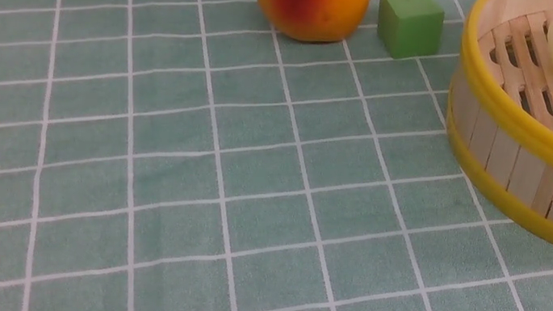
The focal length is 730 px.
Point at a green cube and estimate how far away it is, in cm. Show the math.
Location: (408, 9)
Opposite edges: (378, 25), (443, 19)
Apparent span = sqrt((443 - 378)**2 + (25 - 19)**2) = 65 px
Physical span ~ 4.6 cm
Distance from the camera = focal length * physical span / apparent span = 730 * 4.6 / 65 = 51.7 cm
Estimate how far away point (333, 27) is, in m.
0.495
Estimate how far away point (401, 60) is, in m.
0.509
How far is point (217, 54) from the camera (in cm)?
49.4
